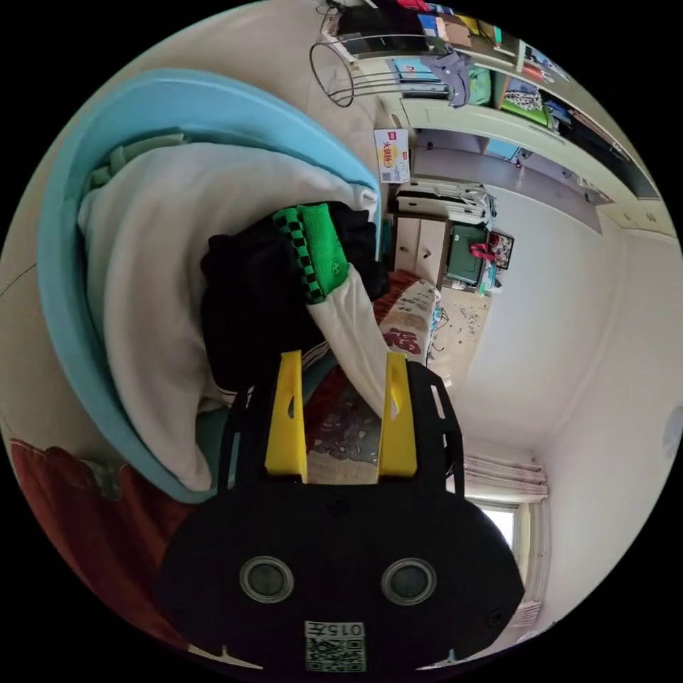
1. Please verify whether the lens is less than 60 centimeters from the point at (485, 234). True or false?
False
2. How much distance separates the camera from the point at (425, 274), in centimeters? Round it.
Depth: 131 centimeters.
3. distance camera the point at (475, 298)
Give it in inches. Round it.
The depth is 63 inches.
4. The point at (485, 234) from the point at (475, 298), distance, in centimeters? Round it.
Just about 63 centimeters.
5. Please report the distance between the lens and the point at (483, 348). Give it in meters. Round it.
It's 1.83 meters away.
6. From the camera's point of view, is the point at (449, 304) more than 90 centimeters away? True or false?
True
